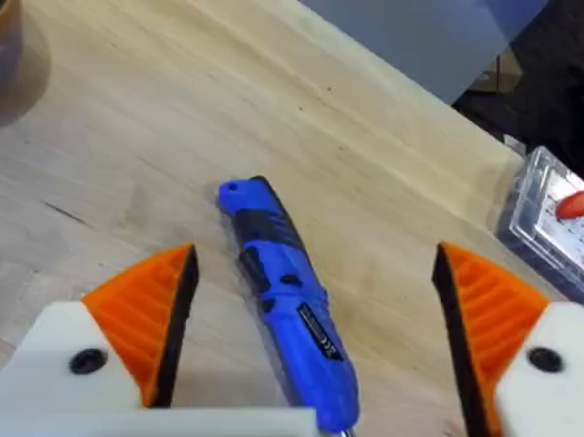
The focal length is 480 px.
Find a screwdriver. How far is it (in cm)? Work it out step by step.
Position in the image: (285, 306)
Edge pixels: (246, 180), (338, 436)
Span in the image = sqrt((338 - 246)**2 + (436 - 180)**2) = 272 px
True span ~ 20.4 cm
Distance = focal length * true span / span in the image = 480 * 20.4 / 272 = 36.0 cm
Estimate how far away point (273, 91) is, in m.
0.455
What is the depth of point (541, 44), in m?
2.317
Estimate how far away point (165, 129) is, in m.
0.393
